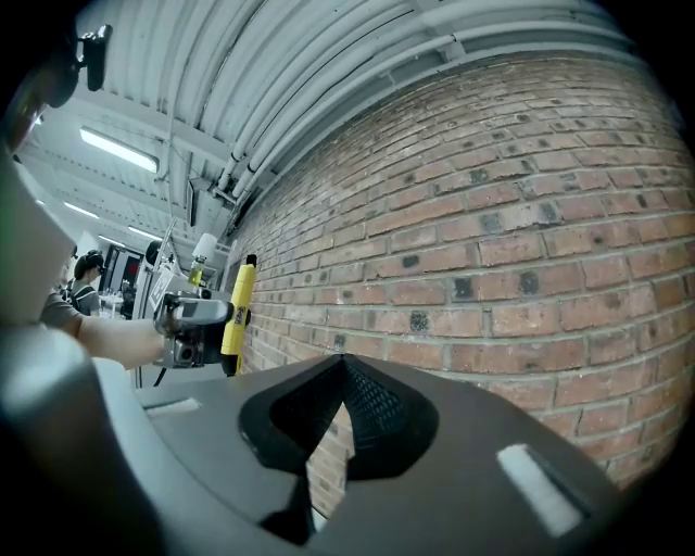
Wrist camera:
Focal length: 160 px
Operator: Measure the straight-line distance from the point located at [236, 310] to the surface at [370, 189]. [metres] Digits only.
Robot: 0.47
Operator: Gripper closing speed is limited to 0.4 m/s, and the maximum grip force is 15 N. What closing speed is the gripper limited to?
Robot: The gripper's closing speed is limited to 0.4 m/s.
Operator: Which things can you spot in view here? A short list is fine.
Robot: Gripper fingers, brick wall, yellow and black object, ceiling pipes, lights, person
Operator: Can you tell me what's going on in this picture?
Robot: A wide-angle wrist or gripper camera looks past dark gripper fingers towards a wall and a ceiling with pipes and lights, while a yellow and black object is held out at the left and a person is visible in the background.
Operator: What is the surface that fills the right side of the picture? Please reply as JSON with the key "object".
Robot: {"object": "brick wall"}
